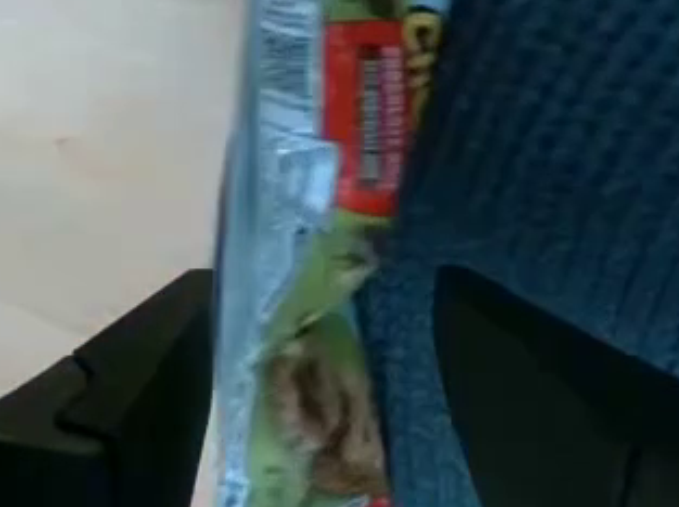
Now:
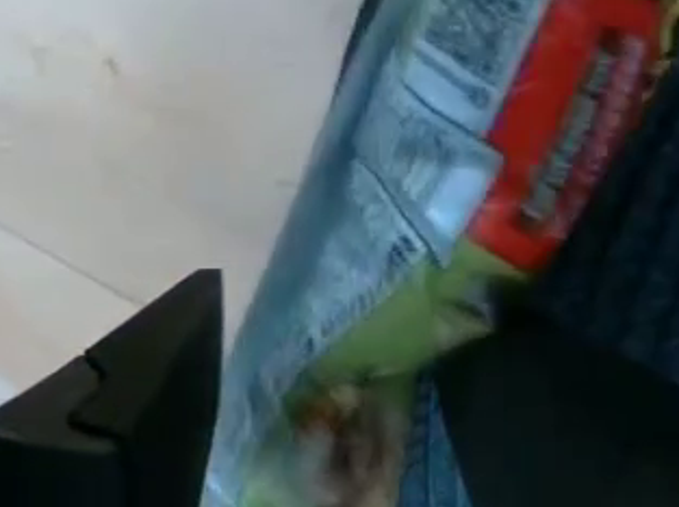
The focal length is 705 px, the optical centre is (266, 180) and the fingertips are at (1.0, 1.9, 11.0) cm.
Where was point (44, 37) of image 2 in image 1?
[3, 123]
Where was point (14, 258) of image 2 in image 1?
out of view
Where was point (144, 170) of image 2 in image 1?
[94, 227]
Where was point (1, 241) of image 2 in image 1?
out of view
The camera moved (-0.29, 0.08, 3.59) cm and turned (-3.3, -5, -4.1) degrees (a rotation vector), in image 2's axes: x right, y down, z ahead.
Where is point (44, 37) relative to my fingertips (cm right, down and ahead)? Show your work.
Same point in image 1: (3, 123)
Lens distortion: small
Corrected for the turn = (3, 123) rotated by (3.3, 5, 4.1) degrees = (75, 68)
Shift in x = 75 - 44 = 31 px
Pixels from centre = 75 - 266 = -191 px
Depth = (focal length * move right - pixels from centre * move ahead) / shift = (705 * (-0.29) - (-191) * 3.59) / 31 = (-204.45 - (-685.69)) / 31 = 481.24 / 31 = 15.5 cm
Right of the camera = (x - centre x) * depth / focal length = (44 - 266) * 15.5 / 705 = -4.9 cm
Down from the camera = (y - centre y) * depth / focal length = (37 - 180) * 15.5 / 705 = -3.1 cm
From the fingertips = (right, down, depth) - fingertips = (-4.9, -3.1, 15.5) - (1.0, 1.9, 11.0) = (-5.9, -5.0, 4.5) cm
Would closing now pinch that exact spot? no
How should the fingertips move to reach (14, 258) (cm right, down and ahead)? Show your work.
Same point in image 1: out of view, so can't triangulate
Depth by eye ≈ 17.2 cm
Right of the camera = (x - centre x) * depth / focal length = (14 - 266) * 17.2 / 705 = -6.1 cm
Down from the camera = (y - centre y) * depth / focal length = (258 - 180) * 17.2 / 705 = 1.9 cm
From the fingertips = (right, down, depth) - fingertips = (-6.1, 1.9, 17.2) - (1.0, 1.9, 11.0) = (-7.1, 0.0, 6.2) cm
Would closing now pinch that exact spot? no
